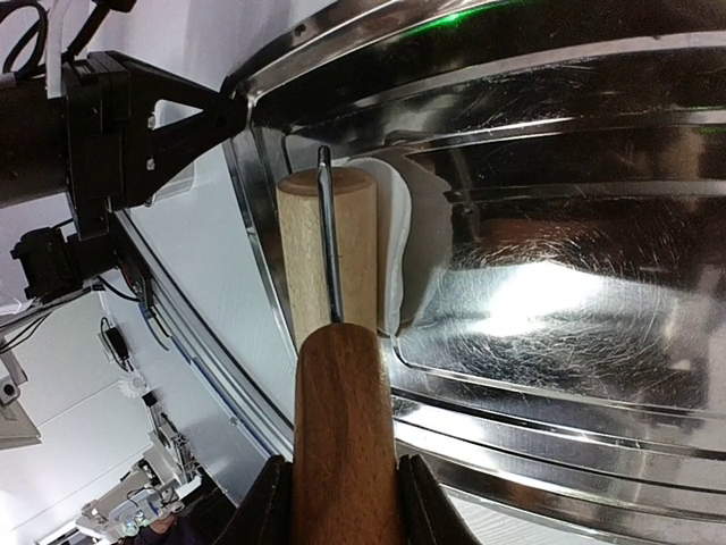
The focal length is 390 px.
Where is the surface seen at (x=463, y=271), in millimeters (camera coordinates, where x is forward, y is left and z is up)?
(153, -44, 0)

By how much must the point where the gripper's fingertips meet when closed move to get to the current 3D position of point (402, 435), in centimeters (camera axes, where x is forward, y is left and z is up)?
(13.1, -2.7, -4.8)

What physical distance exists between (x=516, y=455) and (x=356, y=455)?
131 mm

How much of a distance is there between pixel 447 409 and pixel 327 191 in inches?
5.03

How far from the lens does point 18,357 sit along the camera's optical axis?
1.082m

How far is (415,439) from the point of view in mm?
218

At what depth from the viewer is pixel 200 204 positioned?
283 mm

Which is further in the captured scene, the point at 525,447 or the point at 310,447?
the point at 525,447

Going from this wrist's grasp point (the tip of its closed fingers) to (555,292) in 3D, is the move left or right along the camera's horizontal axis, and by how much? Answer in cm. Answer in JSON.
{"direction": "right", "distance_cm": 7.1}

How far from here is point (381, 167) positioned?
15.1 cm

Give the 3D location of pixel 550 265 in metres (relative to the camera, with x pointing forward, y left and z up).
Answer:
(0.128, -0.070, 0.003)

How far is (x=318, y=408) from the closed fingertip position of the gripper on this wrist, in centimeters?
2.1

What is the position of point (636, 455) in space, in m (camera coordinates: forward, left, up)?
(0.125, -0.122, -0.079)

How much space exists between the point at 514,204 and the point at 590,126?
3.9 centimetres

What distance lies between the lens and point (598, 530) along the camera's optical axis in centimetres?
15.1

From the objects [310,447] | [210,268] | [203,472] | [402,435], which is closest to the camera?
[310,447]

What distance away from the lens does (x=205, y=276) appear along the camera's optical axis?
32.6 centimetres

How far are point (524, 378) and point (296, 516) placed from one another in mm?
120

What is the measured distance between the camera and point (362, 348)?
0.112 m

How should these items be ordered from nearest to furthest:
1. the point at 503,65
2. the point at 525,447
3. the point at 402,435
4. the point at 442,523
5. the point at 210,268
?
the point at 442,523 → the point at 503,65 → the point at 525,447 → the point at 402,435 → the point at 210,268

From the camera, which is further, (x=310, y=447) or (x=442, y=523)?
(x=310, y=447)

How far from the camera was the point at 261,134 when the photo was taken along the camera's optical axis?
0.202 m

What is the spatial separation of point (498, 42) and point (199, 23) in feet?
0.632

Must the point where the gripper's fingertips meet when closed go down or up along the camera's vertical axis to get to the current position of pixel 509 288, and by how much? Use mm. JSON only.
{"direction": "up", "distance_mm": 45}

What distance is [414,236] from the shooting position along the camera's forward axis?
16.3 cm

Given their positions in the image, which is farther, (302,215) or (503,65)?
(302,215)

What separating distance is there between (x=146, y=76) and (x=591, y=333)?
8.13 inches
